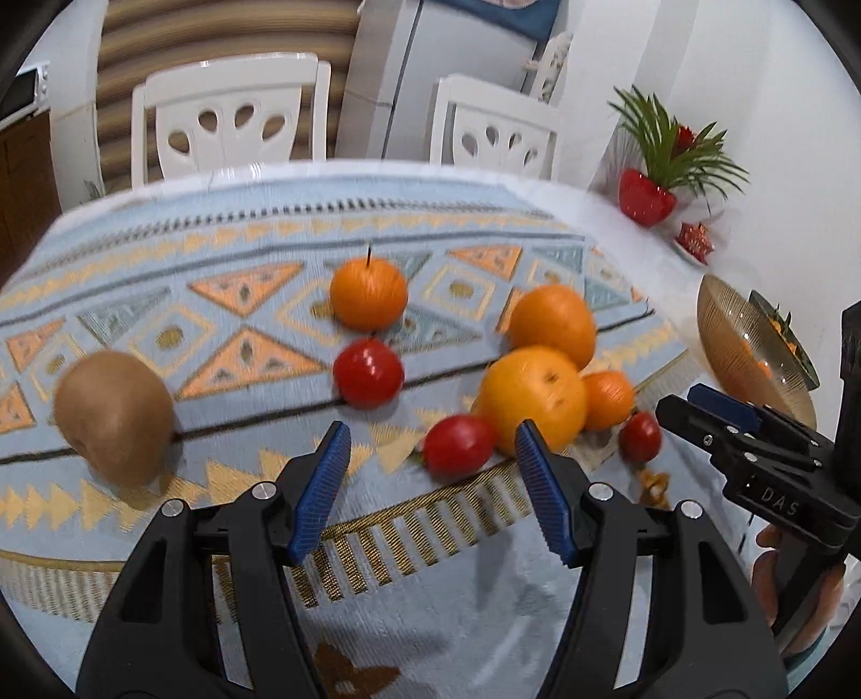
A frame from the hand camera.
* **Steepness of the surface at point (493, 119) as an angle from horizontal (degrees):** 81
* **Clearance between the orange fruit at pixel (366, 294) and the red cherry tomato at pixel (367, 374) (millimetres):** 28
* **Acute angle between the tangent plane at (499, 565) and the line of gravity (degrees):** 90
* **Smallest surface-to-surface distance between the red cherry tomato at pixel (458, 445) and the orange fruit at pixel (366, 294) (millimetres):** 69
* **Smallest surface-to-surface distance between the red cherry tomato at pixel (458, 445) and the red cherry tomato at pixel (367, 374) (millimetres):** 24
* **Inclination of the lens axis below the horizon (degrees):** 48
